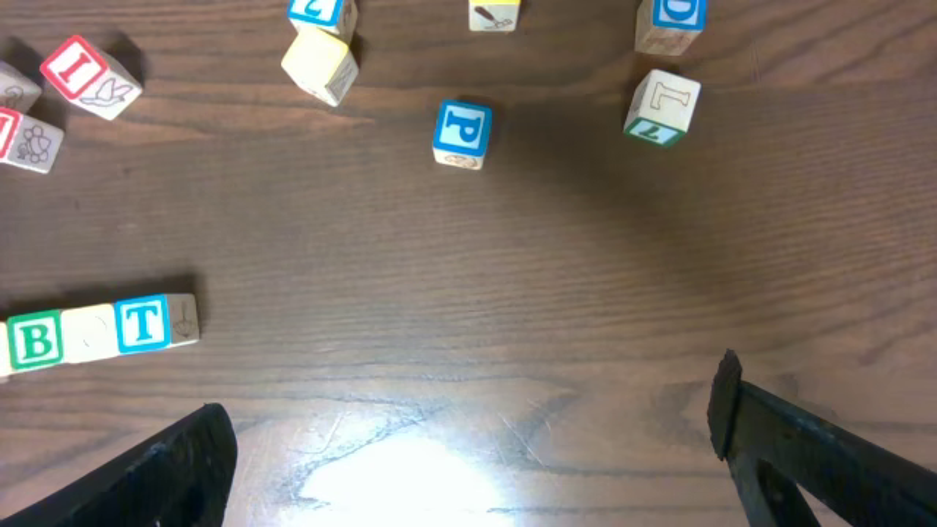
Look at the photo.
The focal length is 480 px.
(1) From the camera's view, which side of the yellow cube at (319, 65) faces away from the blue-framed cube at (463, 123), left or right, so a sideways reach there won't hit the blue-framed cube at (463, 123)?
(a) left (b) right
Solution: a
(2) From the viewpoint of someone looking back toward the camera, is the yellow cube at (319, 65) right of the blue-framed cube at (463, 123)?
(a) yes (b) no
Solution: a
